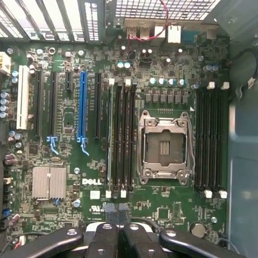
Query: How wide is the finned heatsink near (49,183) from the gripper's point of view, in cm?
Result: 4.5 centimeters
